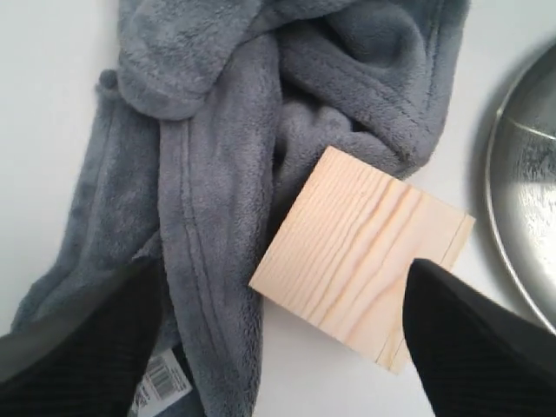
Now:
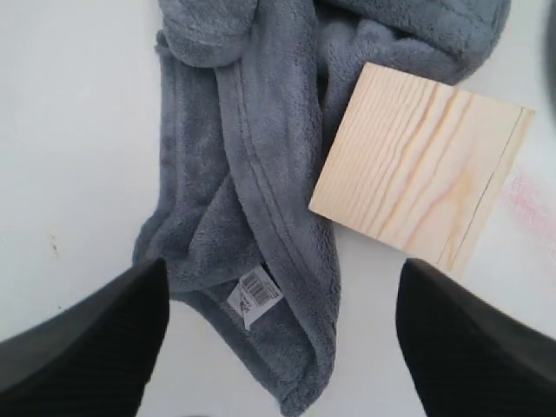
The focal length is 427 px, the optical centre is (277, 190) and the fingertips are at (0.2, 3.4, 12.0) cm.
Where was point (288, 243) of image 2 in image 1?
[212, 324]
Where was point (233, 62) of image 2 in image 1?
[184, 118]
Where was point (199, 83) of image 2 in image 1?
[137, 133]
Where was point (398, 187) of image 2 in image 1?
[346, 273]
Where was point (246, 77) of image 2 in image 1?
[195, 137]
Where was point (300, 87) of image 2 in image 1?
[256, 156]
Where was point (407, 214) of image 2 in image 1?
[352, 303]
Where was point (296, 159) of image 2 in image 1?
[239, 229]
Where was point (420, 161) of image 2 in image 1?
[370, 249]
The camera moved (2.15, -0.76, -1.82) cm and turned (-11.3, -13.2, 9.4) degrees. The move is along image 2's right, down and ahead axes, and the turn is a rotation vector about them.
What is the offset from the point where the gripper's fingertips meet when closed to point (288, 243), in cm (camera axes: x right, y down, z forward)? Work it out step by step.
In image 1: (212, 324)
Lens distortion: small
Corrected for the turn = (212, 324) rotated by (11.3, 13.2, -9.4) degrees = (326, 236)
Disparity in x = 326 − 288 = 38 px
Pixels from centre = 326 − 277 = 49 px
Depth = (focal length × move right − pixels from centre × move ahead) / disparity = (427 × 2.15 − 49 × (-1.82)) / 38 = (918.05 − (-89.18)) / 38 = 1007.23 / 38 = 26.5 cm
Right of the camera = (x − centre x) × depth / focal length = (288 − 277) × 26.5 / 427 = 0.7 cm
Down from the camera = (y − centre y) × depth / focal length = (243 − 190) × 26.5 / 427 = 3.3 cm
From the fingertips = (right, down, depth) − fingertips = (0.7, 3.3, 26.5) − (0.2, 3.4, 12.0) = (0.5, -0.1, 14.5) cm
Would closing now pinch that exact spot? no
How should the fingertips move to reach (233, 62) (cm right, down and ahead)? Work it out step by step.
In image 1: (184, 118)
Lens distortion: small
Corrected for the turn = (184, 118) rotated by (11.3, 13.2, -9.4) degrees = (264, 39)
Disparity in x = 264 − 233 = 31 px
Pixels from centre = 264 − 277 = -13 px
Depth = (focal length × move right − pixels from centre × move ahead) / disparity = (427 × 2.15 − (-13) × (-1.82)) / 31 = (918.05 − 23.66) / 31 = 894.39 / 31 = 28.9 cm
Right of the camera = (x − centre x) × depth / focal length = (233 − 277) × 28.9 / 427 = -3.0 cm
Down from the camera = (y − centre y) × depth / focal length = (62 − 190) × 28.9 / 427 = -8.7 cm
From the fingertips = (right, down, depth) − fingertips = (-3.0, -8.7, 28.9) − (0.2, 3.4, 12.0) = (-3.2, -12.1, 16.9) cm
Would closing now pinch that exact spot? no
